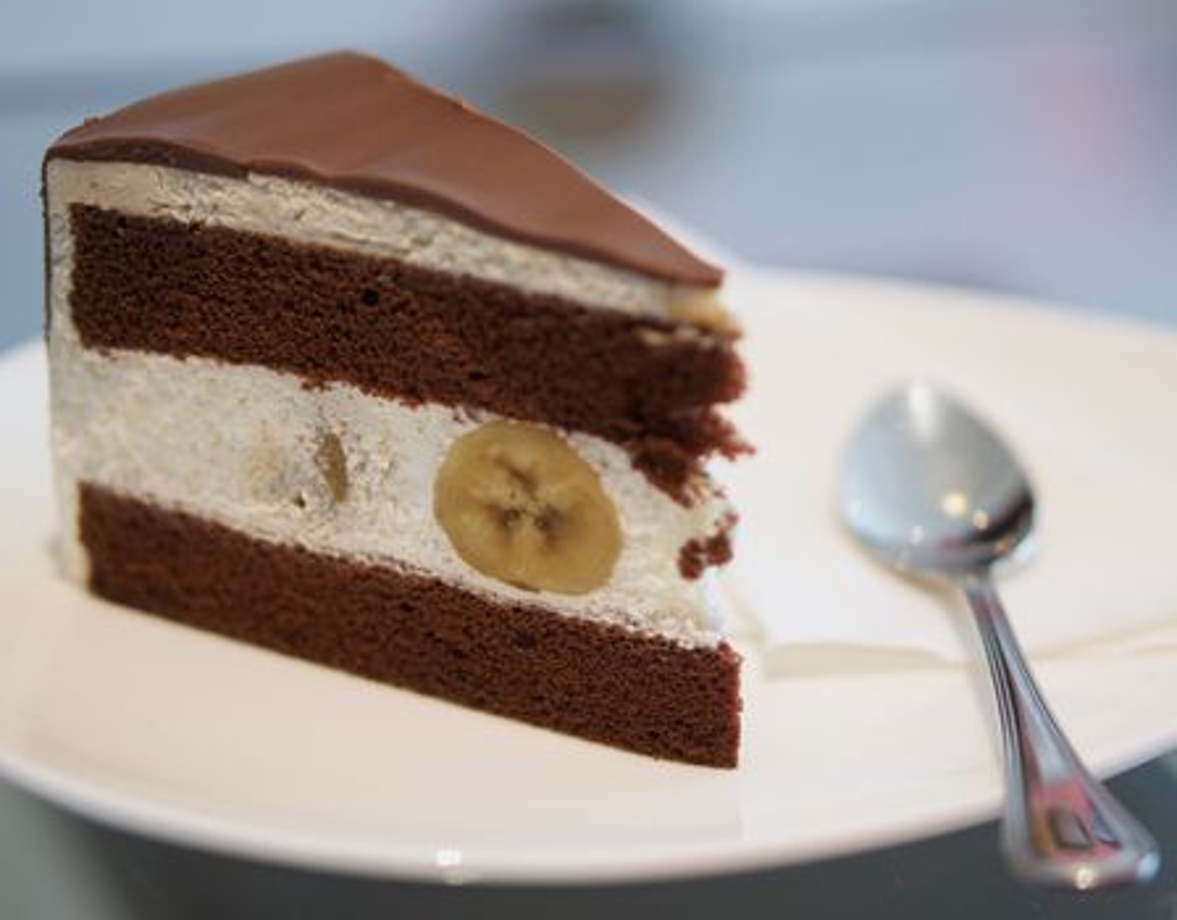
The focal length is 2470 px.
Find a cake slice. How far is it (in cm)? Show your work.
Location: (392, 400)
Opposite edges: (51, 148), (734, 653)
Apparent span = sqrt((734 - 51)**2 + (653 - 148)**2) = 849 px
Actual span ~ 11.8 cm
Distance from the camera = focal length * actual span / apparent span = 2470 * 11.8 / 849 = 34.3 cm
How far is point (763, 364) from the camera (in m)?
0.43
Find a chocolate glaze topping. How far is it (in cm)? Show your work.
Location: (384, 153)
Opposite edges: (69, 132), (721, 274)
Apparent span = sqrt((721 - 69)**2 + (274 - 132)**2) = 667 px
Actual span ~ 9.2 cm
Distance from the camera = focal length * actual span / apparent span = 2470 * 9.2 / 667 = 34.1 cm
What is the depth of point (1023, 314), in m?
0.45
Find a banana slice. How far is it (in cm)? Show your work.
Location: (526, 508)
Opposite edges: (450, 450), (610, 574)
Apparent span = sqrt((610 - 450)**2 + (574 - 450)**2) = 202 px
Actual span ~ 2.8 cm
Distance from the camera = focal length * actual span / apparent span = 2470 * 2.8 / 202 = 34.2 cm
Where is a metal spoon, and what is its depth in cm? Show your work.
Location: (957, 537)
Opposite edges: (894, 395), (1099, 884)
Apparent span = sqrt((1099 - 894)**2 + (884 - 395)**2) = 530 px
Actual span ~ 8.2 cm
Distance from the camera = focal length * actual span / apparent span = 2470 * 8.2 / 530 = 38.2 cm
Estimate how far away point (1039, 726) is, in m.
0.32
